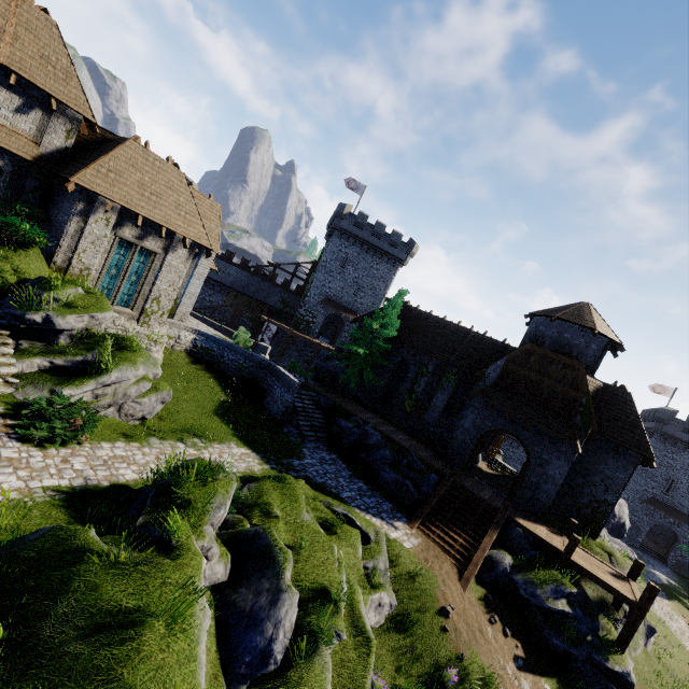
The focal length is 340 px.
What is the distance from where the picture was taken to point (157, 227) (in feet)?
59.8

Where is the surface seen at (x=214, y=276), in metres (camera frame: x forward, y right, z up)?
(43.72, -16.46, 8.68)

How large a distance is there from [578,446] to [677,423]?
37658 mm

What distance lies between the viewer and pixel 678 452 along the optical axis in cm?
4216

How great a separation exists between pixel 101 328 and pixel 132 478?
6.60m

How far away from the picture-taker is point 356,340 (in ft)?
91.8

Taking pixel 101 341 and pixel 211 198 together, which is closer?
pixel 101 341

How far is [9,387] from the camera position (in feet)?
35.4

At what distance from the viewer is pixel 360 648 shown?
9.22m

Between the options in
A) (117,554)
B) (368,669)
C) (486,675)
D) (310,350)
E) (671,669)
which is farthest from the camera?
(310,350)

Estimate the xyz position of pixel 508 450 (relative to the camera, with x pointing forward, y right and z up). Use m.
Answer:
(54.75, 26.09, -16.85)

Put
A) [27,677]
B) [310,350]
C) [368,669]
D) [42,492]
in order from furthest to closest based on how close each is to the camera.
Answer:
[310,350]
[368,669]
[42,492]
[27,677]

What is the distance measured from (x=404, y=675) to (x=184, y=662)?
884 centimetres

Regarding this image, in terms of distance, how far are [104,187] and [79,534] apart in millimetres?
15207

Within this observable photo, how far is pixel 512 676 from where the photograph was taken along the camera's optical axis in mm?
12492

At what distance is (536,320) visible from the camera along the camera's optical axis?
82.1ft

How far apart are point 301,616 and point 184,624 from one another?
421 centimetres

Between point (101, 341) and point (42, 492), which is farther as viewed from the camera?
point (101, 341)

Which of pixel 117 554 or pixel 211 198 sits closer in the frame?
pixel 117 554

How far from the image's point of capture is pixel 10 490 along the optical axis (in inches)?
294

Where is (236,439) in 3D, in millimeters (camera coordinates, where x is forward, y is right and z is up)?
(16688, -5241, -4615)

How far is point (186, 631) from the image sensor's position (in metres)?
5.46

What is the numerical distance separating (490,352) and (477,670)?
1884 centimetres
